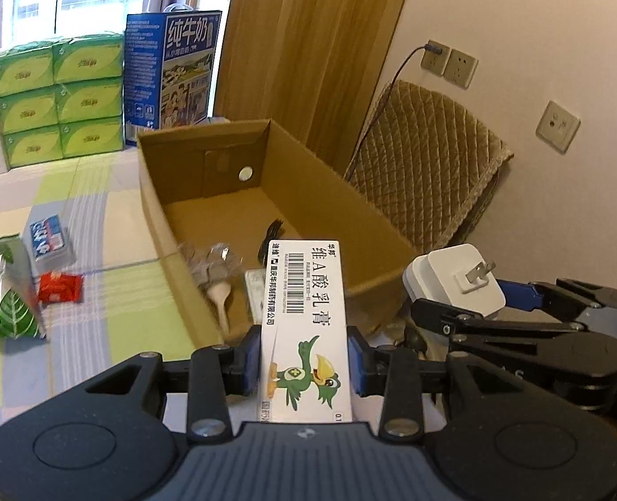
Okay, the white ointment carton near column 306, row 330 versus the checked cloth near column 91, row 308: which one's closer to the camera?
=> Should be the white ointment carton.
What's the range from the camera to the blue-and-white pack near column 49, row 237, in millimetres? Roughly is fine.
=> 337 mm from the camera.
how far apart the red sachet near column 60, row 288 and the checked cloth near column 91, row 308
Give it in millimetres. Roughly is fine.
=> Best guess: 47 mm.
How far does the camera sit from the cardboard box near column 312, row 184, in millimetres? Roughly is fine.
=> Around 440 mm.
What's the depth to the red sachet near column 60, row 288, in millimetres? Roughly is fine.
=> That's 308 mm.
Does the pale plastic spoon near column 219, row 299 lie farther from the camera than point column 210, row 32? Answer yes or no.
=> no
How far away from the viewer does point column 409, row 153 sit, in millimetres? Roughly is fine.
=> Somewhere near 809 mm.
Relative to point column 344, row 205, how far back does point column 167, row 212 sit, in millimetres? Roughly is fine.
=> by 73 mm
